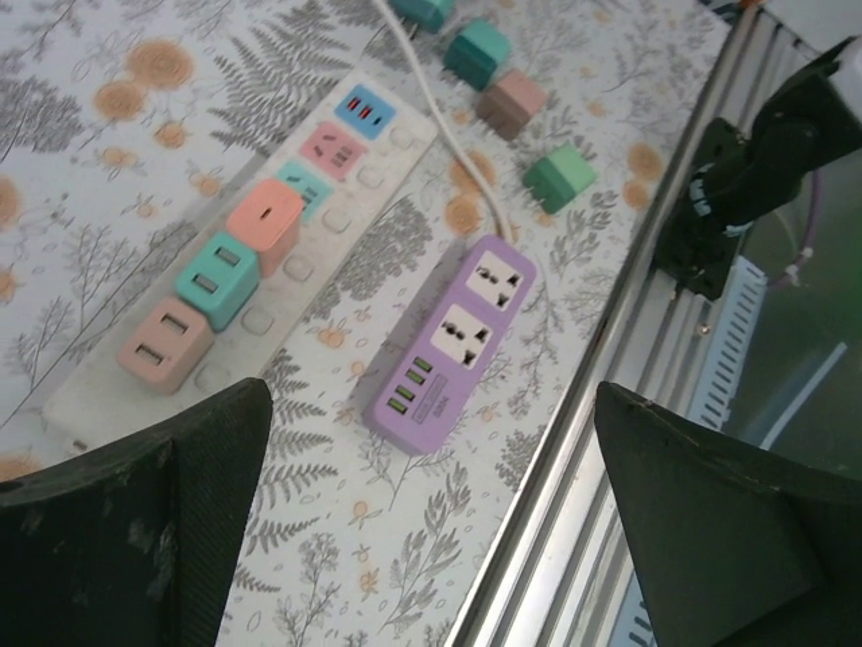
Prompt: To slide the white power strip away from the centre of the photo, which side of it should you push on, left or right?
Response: right

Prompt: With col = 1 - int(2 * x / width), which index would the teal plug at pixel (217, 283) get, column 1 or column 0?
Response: column 1

